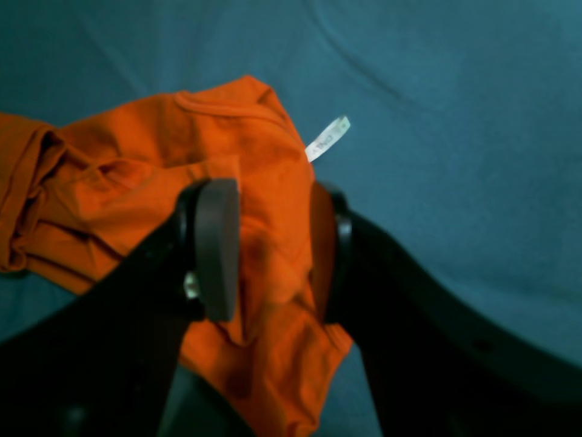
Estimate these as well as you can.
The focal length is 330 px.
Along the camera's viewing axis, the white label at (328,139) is 0.206 m out.
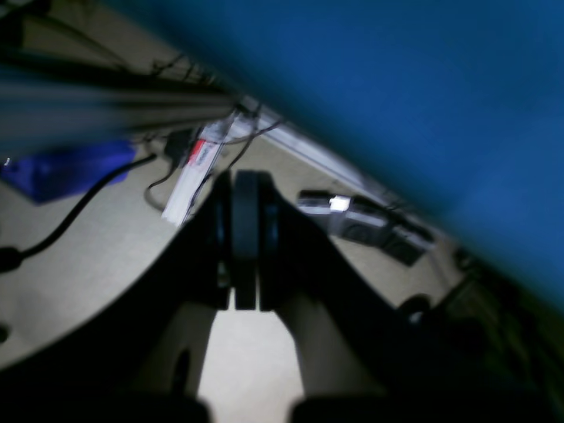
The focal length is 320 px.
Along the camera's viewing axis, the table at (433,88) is 0.129 m out.
